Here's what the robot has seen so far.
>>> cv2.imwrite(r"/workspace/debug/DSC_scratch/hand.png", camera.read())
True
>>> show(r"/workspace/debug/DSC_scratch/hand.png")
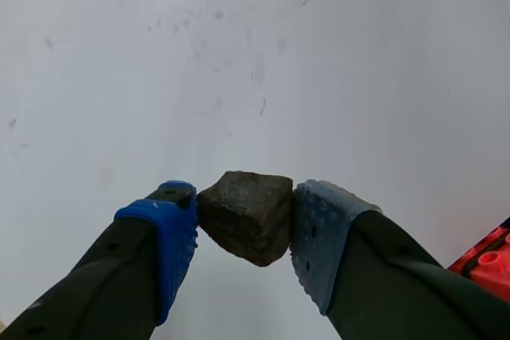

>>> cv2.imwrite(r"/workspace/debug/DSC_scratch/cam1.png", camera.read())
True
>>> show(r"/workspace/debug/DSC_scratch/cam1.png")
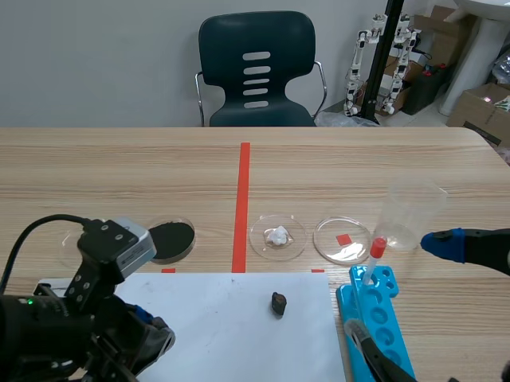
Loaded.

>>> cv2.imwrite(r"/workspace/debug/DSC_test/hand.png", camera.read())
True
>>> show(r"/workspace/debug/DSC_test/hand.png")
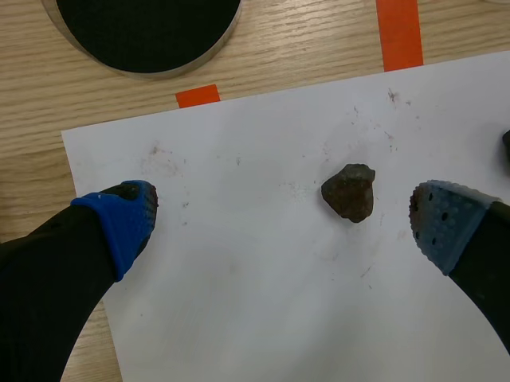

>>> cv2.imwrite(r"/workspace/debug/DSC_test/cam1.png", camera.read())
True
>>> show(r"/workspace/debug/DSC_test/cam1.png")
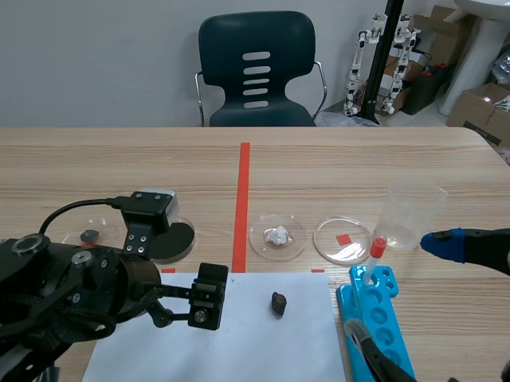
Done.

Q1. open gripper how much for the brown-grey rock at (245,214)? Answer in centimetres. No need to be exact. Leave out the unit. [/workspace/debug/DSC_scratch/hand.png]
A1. 3

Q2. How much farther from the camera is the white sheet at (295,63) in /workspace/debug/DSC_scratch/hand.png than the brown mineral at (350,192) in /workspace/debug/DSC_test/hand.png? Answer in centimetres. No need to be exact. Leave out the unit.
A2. 4

